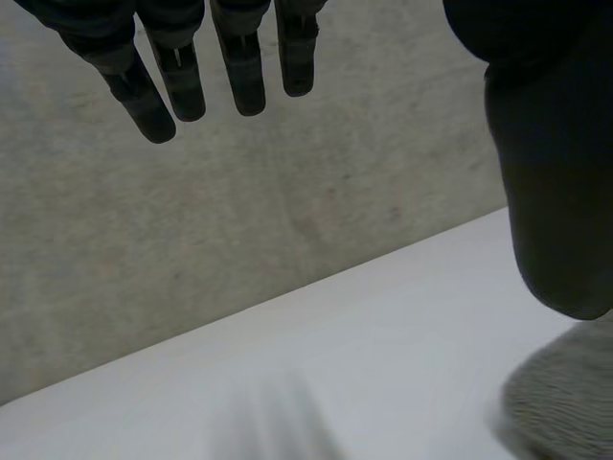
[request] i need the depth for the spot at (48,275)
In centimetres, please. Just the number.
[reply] 59.1
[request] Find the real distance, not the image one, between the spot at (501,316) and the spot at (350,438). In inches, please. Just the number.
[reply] 8.5
